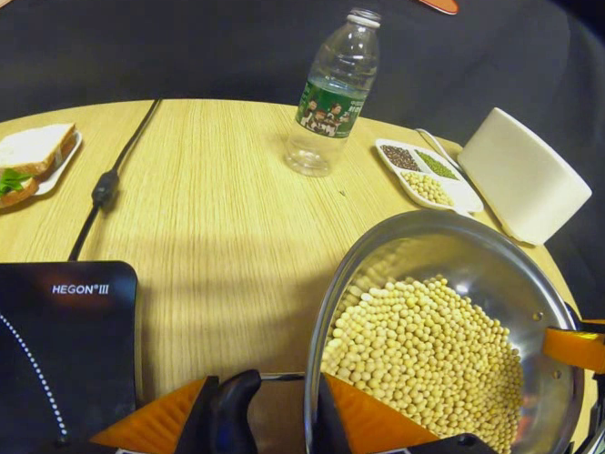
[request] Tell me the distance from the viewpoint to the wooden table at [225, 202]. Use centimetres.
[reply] 23.1 centimetres
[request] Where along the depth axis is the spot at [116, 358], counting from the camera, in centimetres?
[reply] 9.0 centimetres
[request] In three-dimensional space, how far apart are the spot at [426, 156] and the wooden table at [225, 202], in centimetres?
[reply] 31.7 centimetres
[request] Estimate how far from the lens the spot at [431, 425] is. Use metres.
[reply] 0.130 metres
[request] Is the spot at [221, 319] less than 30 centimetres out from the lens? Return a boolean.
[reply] True
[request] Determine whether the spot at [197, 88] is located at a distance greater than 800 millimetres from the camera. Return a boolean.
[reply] False
